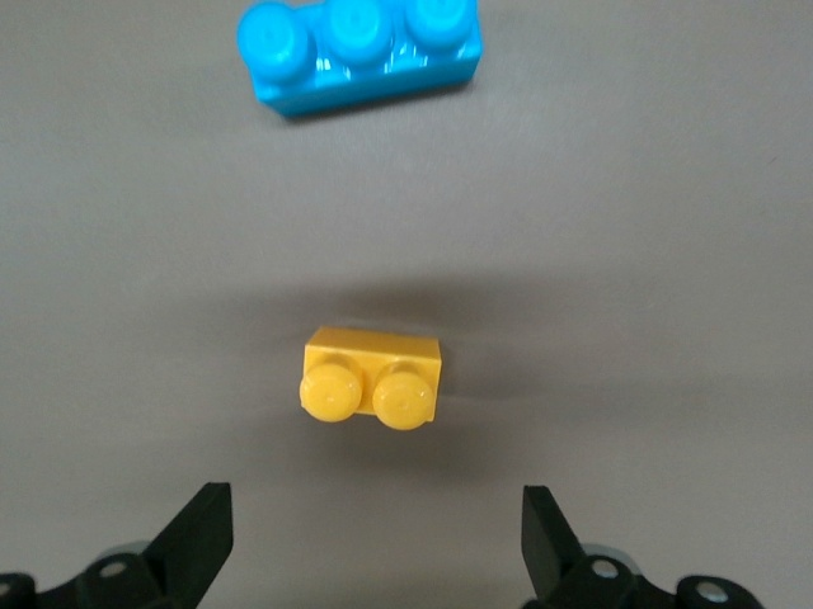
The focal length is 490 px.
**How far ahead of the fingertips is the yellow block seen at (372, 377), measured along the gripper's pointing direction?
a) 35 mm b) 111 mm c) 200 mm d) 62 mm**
d

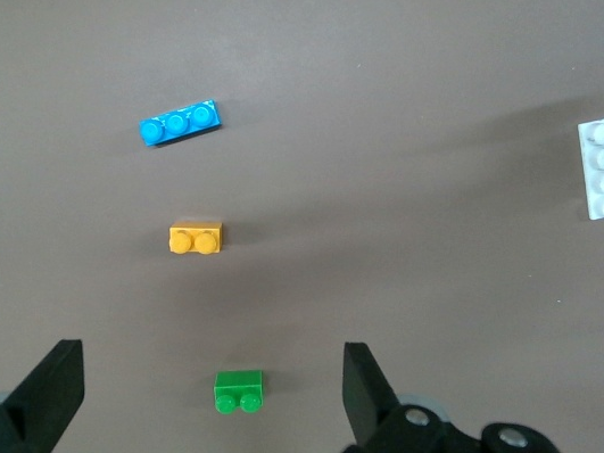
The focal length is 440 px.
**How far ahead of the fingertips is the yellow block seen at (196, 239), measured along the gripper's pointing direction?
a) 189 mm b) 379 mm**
b

